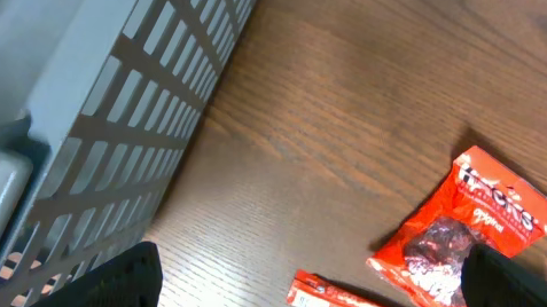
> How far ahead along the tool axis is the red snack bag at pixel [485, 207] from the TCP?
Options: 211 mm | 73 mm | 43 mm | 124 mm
211 mm
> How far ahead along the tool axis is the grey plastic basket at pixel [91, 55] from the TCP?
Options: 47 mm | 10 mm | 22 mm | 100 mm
47 mm
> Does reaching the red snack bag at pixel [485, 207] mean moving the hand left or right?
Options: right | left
right
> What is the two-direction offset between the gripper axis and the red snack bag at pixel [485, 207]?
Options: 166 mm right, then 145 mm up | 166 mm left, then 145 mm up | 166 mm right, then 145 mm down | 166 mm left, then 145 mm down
166 mm right, then 145 mm down
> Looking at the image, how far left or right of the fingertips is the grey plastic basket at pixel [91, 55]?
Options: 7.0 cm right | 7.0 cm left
7.0 cm left
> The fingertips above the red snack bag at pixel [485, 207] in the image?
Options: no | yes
no
